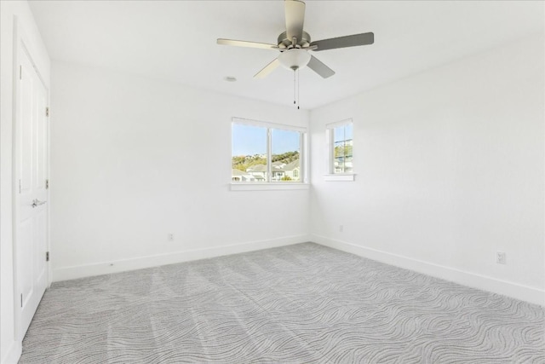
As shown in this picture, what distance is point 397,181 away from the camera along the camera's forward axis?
3.71m

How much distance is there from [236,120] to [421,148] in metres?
2.66

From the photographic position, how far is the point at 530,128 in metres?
2.57

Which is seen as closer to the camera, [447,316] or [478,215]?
[447,316]

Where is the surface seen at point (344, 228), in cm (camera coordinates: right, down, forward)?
(117, 76, 446)

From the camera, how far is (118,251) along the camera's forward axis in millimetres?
3426

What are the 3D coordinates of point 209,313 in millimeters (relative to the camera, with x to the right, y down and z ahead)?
(-546, 1129, 2371)

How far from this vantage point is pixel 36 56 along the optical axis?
2.37m

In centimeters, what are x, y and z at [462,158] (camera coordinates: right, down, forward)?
(210, -26, 304)

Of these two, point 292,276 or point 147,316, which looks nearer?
point 147,316

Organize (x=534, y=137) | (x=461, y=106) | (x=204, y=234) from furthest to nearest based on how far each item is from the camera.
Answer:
(x=204, y=234)
(x=461, y=106)
(x=534, y=137)

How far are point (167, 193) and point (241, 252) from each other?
1.46 meters

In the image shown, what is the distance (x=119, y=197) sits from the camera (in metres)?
3.44

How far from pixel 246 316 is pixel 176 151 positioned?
95.7 inches

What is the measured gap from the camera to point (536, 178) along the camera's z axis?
2541mm

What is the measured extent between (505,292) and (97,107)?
4.84m

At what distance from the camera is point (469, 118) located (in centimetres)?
299

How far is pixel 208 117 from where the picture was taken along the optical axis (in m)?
4.09

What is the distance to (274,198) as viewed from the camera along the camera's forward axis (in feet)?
15.6

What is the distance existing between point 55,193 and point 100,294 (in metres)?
1.26

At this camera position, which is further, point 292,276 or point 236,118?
point 236,118

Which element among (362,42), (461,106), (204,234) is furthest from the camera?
(204,234)

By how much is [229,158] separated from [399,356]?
3282 millimetres
